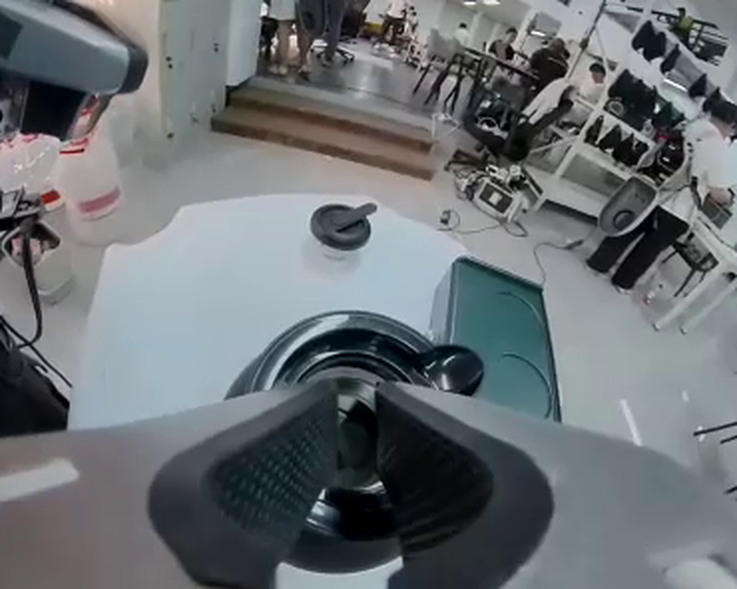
Depth to the spot at (469, 265), please. Use inches. A rough figure will do.
16 inches.
Depth to the spot at (622, 241), please. Use inches. A rough figure will do.
71 inches.
Depth to the spot at (387, 363), please. Use inches. A rough figure will do.
6 inches.
Depth to the spot at (391, 102), please. Use inches. A rough figure will do.
105 inches.
Depth to the spot at (166, 38), please. Use inches. A rough figure will do.
38 inches.
Depth to the spot at (542, 412), please. Use inches. A rough figure will do.
12 inches.
In this photo, does the spot at (592, 267) lie less than 33 inches from the point the shot was taken from? Reply YES or NO.
NO.
